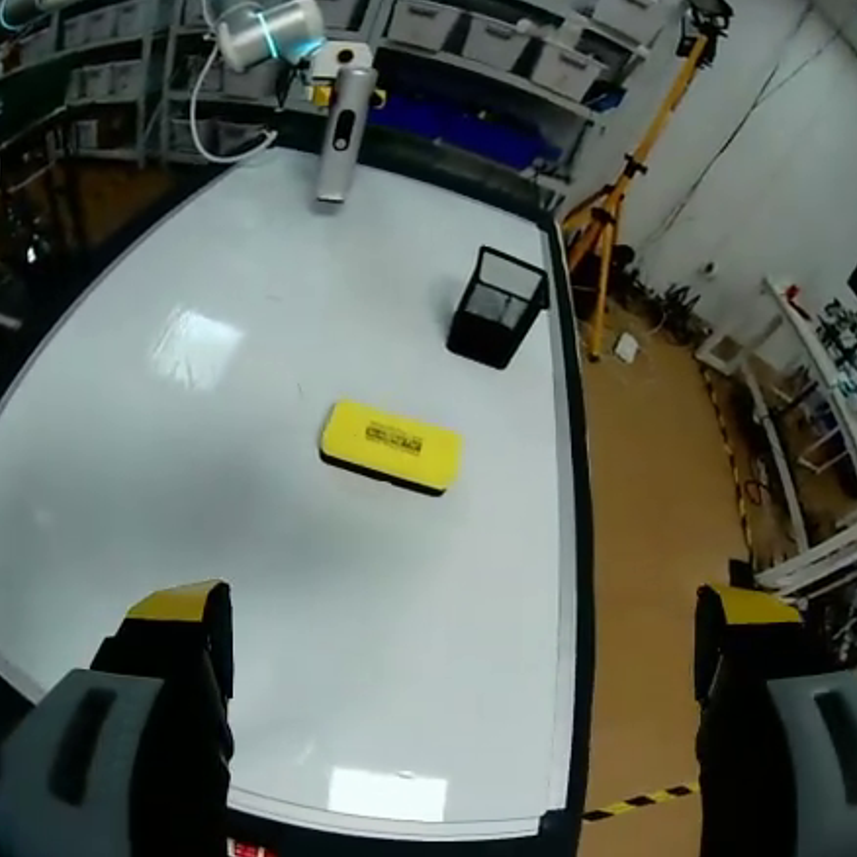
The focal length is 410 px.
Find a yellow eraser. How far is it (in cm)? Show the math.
Location: (386, 447)
Endpoints: (326, 428), (459, 468)
Size in pixels = sqrt((459 - 326)^2 + (468 - 428)^2) = 139 px
Real size ≈ 11.4 cm
Depth = focal length * real size / size in pixels = 410 * 11.4 / 139 = 33.6 cm
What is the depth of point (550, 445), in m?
0.42
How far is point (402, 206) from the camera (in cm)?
61.2
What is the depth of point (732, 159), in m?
1.79
